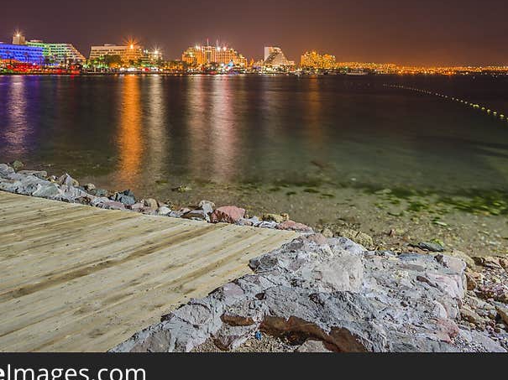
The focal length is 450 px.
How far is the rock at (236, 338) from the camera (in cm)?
385.0
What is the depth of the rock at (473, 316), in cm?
489.8
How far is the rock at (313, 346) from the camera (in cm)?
380.9
